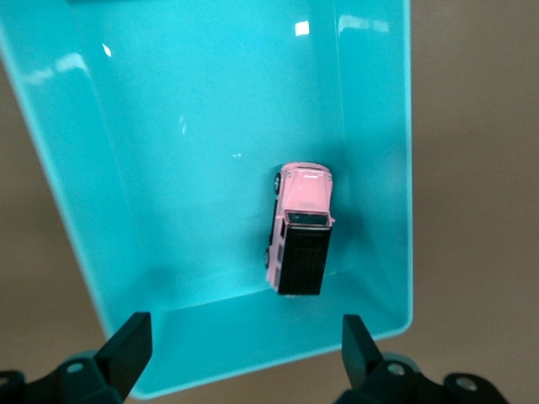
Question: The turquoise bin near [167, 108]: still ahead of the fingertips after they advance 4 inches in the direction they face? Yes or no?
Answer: yes

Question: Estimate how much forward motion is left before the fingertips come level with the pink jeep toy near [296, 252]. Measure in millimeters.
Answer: 137 millimeters

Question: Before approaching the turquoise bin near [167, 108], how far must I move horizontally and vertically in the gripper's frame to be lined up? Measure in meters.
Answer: left 0.081 meters, then up 0.128 meters

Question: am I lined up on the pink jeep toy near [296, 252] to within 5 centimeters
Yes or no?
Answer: yes

